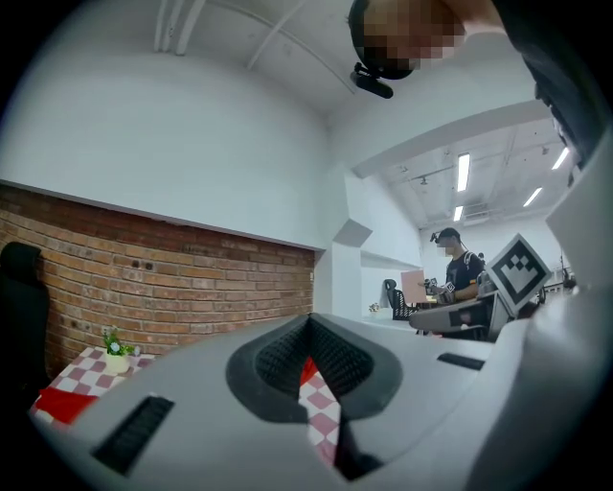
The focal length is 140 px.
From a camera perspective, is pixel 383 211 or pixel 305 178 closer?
pixel 305 178

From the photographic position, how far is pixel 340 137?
1.294 metres

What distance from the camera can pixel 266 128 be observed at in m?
0.877

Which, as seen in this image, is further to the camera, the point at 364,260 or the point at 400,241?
the point at 400,241

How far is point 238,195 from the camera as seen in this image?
70.5cm

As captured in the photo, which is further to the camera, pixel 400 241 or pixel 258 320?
pixel 400 241

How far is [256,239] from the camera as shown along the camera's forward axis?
0.886 m

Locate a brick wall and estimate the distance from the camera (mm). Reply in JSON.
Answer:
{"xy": [192, 278], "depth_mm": 613}

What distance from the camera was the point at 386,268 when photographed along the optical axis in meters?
2.281

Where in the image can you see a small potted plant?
[117, 347]

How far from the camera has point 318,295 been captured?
42.99 inches

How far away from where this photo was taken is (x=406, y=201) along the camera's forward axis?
3187mm

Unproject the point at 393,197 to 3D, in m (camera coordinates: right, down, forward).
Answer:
(1.832, -1.030, 2.754)

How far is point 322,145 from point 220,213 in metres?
1.251

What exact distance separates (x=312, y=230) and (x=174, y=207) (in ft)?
2.708

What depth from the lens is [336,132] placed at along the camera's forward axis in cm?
134.2

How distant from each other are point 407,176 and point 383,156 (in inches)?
79.28

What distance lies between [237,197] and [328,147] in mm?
1212

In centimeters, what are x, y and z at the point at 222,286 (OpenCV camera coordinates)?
(-46.3, 22.5, 71.0)
